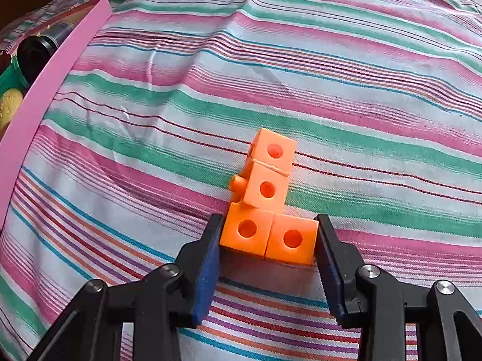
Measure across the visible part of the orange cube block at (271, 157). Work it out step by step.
Real size ~ 2.1 cm
Opposite edges: (248, 150), (292, 164)
Size in the image = sqrt((292 - 248)**2 + (164 - 150)**2) = 46 px
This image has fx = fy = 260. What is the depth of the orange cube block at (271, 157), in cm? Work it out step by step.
Distance from the camera = focal length * real size / size in the image = 260 * 2.1 / 46 = 11.9 cm
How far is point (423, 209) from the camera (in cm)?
12.4
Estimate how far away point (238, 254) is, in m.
0.115
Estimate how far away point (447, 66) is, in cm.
19.4
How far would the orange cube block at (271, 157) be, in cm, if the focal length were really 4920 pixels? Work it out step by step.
Distance from the camera = focal length * real size / size in the image = 4920 * 2.1 / 46 = 224.6 cm
